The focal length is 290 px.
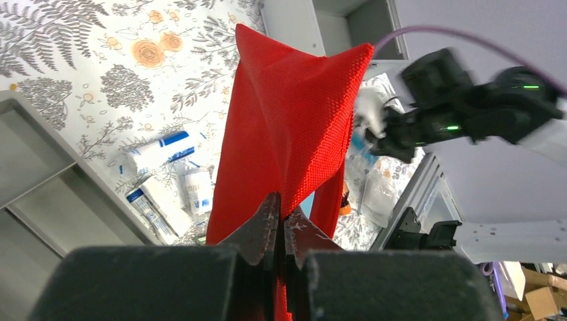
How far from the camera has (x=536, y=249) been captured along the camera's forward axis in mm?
440

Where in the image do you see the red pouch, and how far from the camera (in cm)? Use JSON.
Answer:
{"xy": [287, 128], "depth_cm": 11.5}

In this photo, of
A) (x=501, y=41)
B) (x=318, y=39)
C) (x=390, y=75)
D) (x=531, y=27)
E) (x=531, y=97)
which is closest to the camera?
(x=531, y=97)

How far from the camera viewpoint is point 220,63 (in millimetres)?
451

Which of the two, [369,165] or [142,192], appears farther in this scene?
[369,165]

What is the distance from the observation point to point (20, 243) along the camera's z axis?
28.7 cm

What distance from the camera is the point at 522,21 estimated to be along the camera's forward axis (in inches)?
21.56

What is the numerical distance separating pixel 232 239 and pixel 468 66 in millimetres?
747

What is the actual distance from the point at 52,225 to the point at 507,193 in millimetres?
976

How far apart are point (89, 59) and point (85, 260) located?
40.2 centimetres

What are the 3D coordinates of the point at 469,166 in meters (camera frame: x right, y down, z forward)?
(0.513, 0.009, 0.795)

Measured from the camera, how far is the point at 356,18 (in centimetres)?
63.8

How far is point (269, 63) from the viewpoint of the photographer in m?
0.144

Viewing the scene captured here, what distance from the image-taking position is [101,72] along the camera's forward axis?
1.152 feet

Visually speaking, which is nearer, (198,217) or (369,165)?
(198,217)

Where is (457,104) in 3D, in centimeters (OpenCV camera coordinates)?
(21.8, -7.5, 36.1)

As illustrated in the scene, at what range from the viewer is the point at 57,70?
12.76 inches
